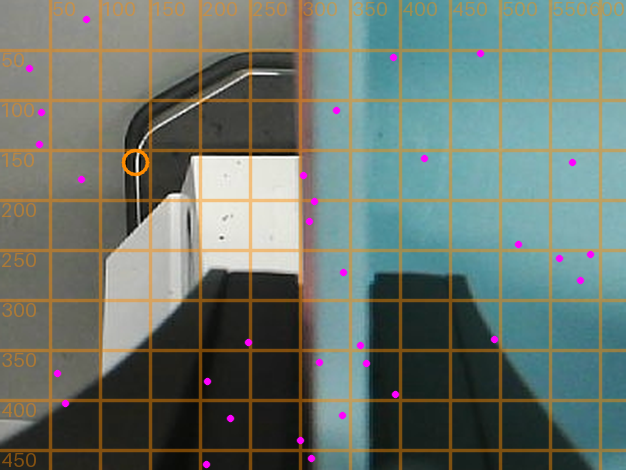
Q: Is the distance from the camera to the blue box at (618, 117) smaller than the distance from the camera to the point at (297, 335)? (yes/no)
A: no
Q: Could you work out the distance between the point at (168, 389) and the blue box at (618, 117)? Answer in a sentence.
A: Measured in 3D, the distance from the point at (168, 389) to the blue box at (618, 117) is 12.3 cm.
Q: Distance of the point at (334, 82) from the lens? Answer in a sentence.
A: The point at (334, 82) appears at a camera distance of 8.3 cm.
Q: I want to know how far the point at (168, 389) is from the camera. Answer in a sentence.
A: The estimated depth of the point at (168, 389) from the camera is 9.0 cm.
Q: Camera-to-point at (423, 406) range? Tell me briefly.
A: The point at (423, 406) sits 9.1 cm from the camera.
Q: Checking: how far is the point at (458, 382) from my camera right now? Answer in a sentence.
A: The range from the camera to the point at (458, 382) is 9.5 cm.
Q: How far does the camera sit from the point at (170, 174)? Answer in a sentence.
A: The range from the camera to the point at (170, 174) is 103.9 cm.
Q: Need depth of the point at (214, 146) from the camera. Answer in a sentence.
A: The point at (214, 146) appears at a camera distance of 106.4 cm.
